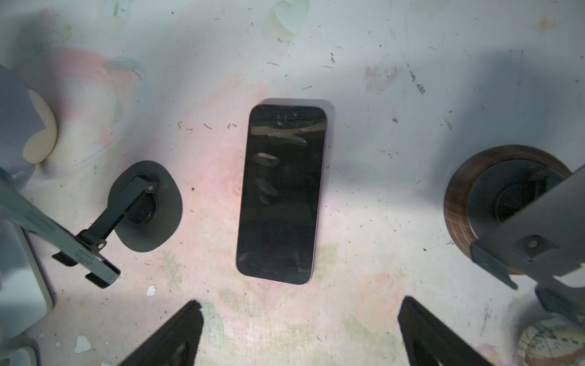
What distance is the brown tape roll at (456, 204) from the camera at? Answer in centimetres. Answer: 16.3 centimetres.
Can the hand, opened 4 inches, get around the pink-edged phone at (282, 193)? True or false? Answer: True.
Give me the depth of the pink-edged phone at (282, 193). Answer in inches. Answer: 7.2 inches.
